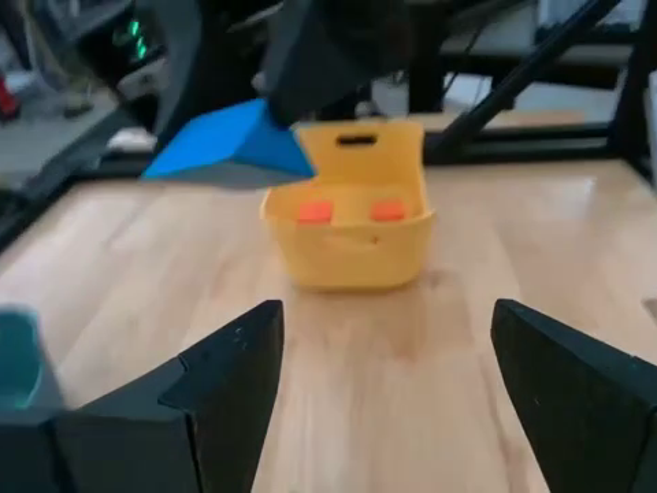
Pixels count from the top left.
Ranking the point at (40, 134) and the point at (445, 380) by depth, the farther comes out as the point at (40, 134).
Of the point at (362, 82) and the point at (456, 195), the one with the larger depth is the point at (456, 195).
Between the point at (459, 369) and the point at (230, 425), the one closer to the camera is the point at (230, 425).
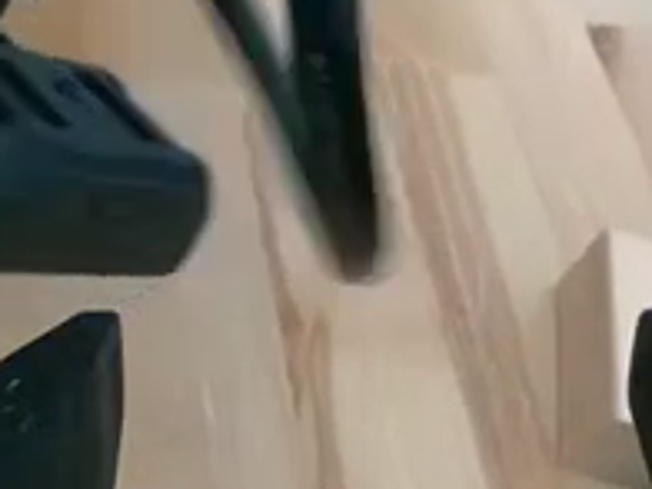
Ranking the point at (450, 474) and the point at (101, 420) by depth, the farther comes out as the point at (450, 474).
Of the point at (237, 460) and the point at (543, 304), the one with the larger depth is the point at (543, 304).
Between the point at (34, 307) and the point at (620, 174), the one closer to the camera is the point at (34, 307).
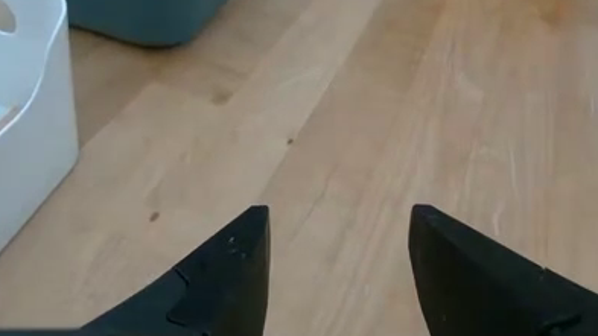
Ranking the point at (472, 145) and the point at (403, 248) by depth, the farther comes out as the point at (472, 145).
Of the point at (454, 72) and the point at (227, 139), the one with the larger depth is the point at (454, 72).
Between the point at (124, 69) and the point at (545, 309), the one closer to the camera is the point at (545, 309).
